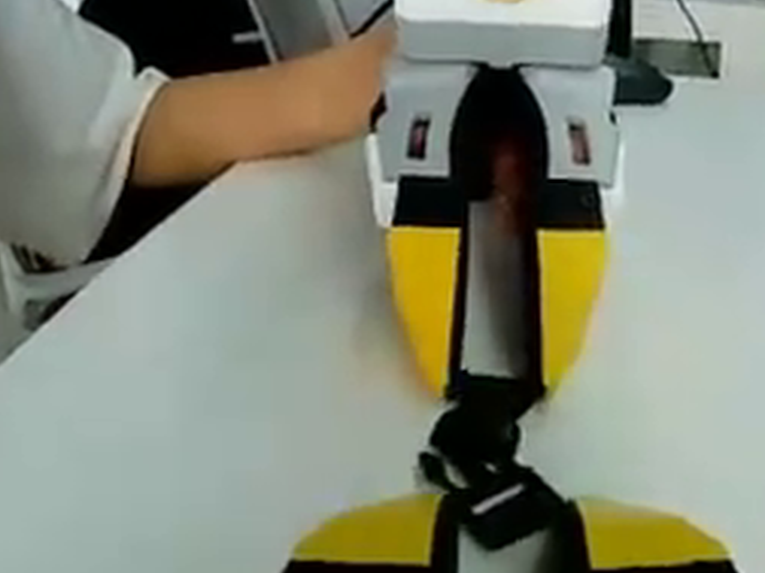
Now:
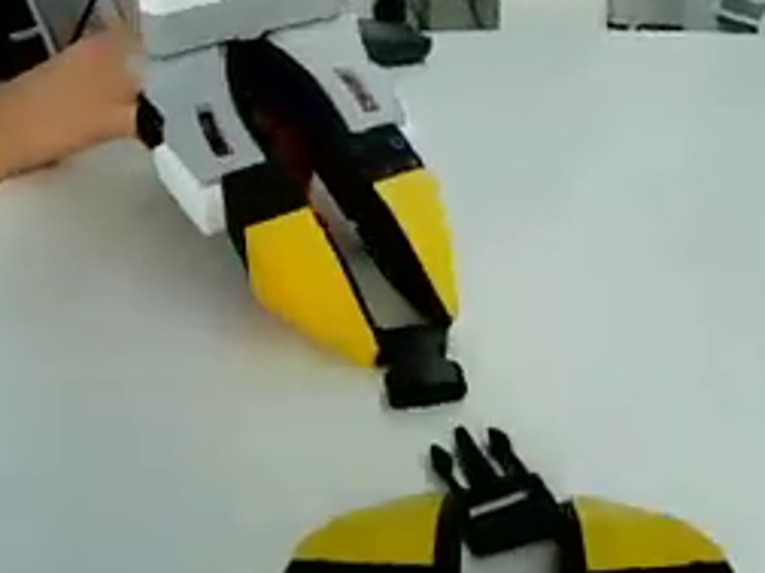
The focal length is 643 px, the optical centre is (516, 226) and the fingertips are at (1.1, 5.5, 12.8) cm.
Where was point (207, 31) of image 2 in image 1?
[454, 48]
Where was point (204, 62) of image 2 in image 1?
[448, 75]
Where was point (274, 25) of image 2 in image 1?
[528, 57]
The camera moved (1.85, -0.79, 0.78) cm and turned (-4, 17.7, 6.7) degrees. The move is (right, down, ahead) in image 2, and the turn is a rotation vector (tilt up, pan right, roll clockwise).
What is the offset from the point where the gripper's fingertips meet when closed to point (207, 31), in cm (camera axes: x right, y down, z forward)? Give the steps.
Match in image 1: (454, 48)
Lens distortion: too large to triangulate
Depth by eye ≈ 19.8 cm
Right of the camera ≈ -10.7 cm
Down from the camera ≈ -6.8 cm
From the fingertips = (right, down, depth) - fingertips = (-10.7, -6.8, 19.8) - (1.1, 5.5, 12.8) = (-11.8, -12.3, 7.0) cm
Would the fingertips close on that exact spot? no
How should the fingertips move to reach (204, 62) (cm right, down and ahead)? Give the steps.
Match in image 1: (448, 75)
Lens distortion: too large to triangulate
Depth by eye ≈ 20.3 cm
Right of the camera ≈ -11.0 cm
Down from the camera ≈ -5.8 cm
From the fingertips = (right, down, depth) - fingertips = (-11.0, -5.8, 20.3) - (1.1, 5.5, 12.8) = (-12.1, -11.3, 7.5) cm
Would the fingertips close on that exact spot? no
